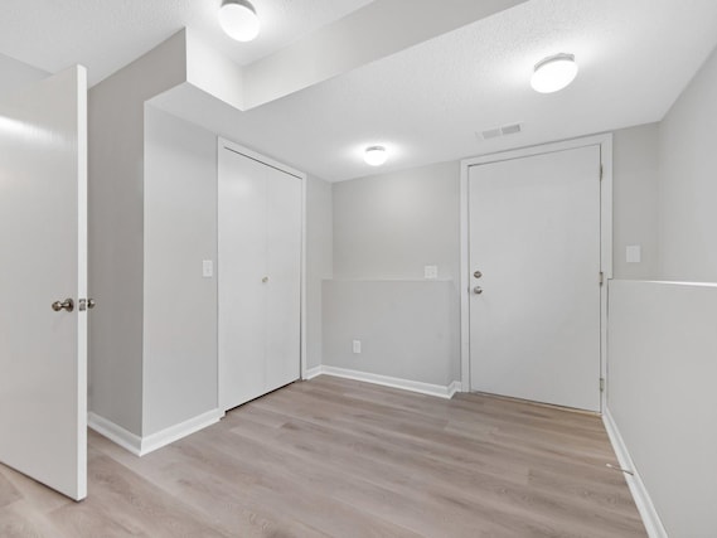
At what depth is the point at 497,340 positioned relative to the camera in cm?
292

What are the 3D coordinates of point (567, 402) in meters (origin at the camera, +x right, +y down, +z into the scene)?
(1.63, 1.04, 2.66)

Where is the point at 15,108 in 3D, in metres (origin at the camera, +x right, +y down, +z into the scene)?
(-1.79, -0.84, 1.74)

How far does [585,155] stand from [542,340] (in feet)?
4.80

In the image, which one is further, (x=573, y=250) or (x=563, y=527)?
(x=573, y=250)

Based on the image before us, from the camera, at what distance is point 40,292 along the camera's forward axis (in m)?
1.63

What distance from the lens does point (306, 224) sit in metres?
3.46

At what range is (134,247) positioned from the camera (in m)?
2.03

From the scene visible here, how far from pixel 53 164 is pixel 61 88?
350mm

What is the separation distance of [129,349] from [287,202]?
5.82ft

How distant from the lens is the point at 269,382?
9.73 feet

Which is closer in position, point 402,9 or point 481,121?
point 402,9

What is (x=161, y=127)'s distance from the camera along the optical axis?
2084 mm

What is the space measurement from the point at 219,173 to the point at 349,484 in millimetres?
2189

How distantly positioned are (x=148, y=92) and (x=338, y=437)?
7.91 ft

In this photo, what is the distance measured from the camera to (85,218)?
1.53m

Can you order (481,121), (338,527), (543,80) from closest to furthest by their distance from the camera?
(338,527) < (543,80) < (481,121)

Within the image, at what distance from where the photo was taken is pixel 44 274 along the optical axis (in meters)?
1.61

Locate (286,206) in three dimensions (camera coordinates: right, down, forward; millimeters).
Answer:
(-682, -597, 3192)

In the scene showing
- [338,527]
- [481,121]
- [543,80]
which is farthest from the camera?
[481,121]

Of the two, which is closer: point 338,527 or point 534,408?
point 338,527

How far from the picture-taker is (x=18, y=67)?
6.62 feet

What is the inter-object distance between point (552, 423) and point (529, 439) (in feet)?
1.13
